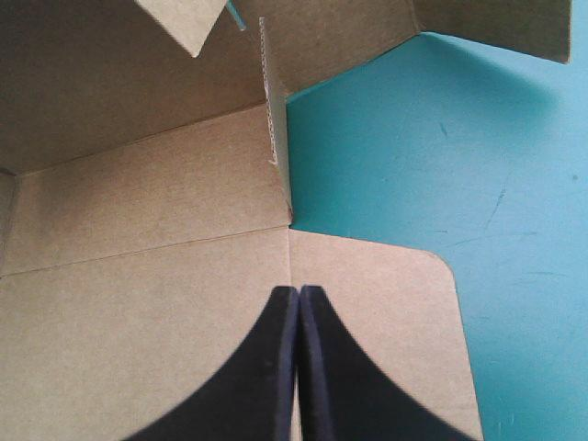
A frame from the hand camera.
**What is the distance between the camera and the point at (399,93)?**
Approximately 30.3 cm

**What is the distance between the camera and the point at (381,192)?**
Approximately 28.6 cm

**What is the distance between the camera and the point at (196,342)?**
Approximately 30.7 cm

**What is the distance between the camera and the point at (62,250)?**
Approximately 38.5 cm

